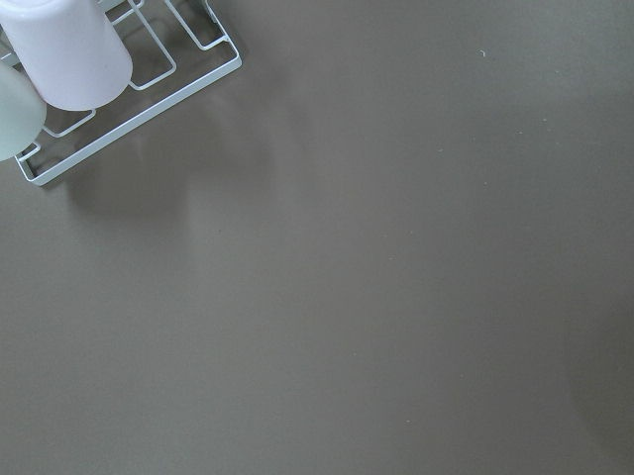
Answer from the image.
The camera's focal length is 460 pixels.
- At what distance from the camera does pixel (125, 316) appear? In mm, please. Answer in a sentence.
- I'd say 406mm.
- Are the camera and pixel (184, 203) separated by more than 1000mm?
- Nope.
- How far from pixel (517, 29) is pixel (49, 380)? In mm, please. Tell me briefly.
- Looks like 532mm.
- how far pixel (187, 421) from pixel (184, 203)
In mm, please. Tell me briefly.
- approx 189mm
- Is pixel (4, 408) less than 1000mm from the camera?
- Yep.
